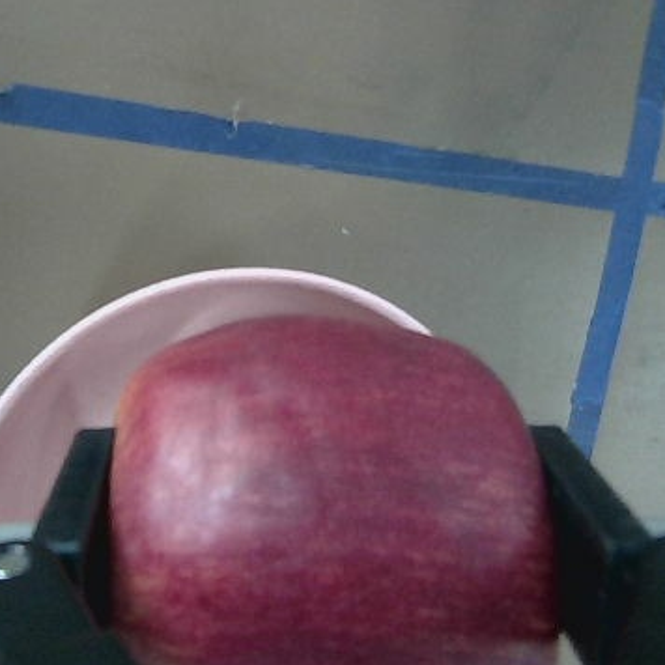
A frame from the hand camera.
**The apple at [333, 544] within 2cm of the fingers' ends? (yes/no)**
no

